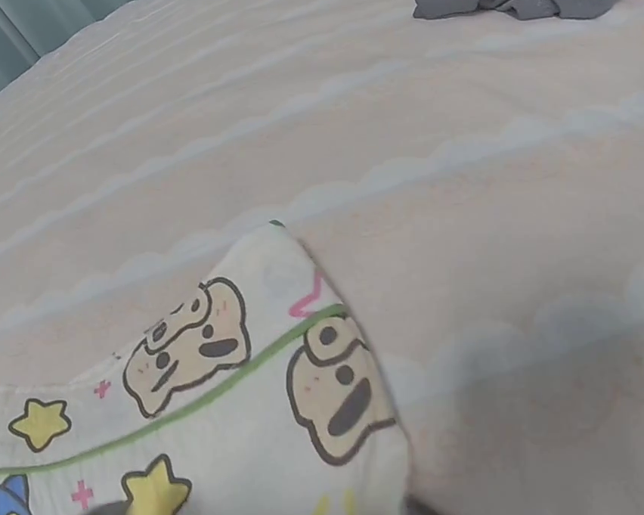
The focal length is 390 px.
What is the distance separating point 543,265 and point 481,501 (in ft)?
0.220

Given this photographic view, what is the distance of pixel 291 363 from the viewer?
0.328ft

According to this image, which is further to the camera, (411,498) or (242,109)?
(242,109)

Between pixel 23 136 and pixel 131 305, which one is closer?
pixel 131 305

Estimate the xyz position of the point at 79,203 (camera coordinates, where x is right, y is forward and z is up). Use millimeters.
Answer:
(-149, 215, 37)

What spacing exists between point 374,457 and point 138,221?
0.157 meters

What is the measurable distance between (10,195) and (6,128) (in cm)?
28.6

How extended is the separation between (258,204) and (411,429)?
106mm

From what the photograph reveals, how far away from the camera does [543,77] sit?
165 mm

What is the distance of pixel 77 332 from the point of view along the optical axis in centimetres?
14.6

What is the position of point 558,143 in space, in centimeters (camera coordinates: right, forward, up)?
(8.9, 13.8, 4.3)

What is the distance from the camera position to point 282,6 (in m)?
0.322

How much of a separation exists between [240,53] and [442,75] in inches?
6.44

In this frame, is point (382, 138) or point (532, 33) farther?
point (532, 33)

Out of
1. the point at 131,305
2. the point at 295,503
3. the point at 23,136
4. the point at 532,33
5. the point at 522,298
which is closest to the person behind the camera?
the point at 295,503

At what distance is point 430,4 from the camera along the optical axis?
22.3 centimetres

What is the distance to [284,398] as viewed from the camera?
94 millimetres

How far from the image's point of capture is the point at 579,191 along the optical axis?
0.403ft

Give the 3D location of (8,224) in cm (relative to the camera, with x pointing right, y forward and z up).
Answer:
(-23.4, 23.8, 3.1)

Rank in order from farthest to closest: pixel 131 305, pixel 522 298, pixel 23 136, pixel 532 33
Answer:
1. pixel 23 136
2. pixel 532 33
3. pixel 131 305
4. pixel 522 298

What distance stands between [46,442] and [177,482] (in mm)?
52

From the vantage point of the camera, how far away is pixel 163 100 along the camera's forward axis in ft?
0.880

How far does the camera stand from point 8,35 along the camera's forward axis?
843 millimetres
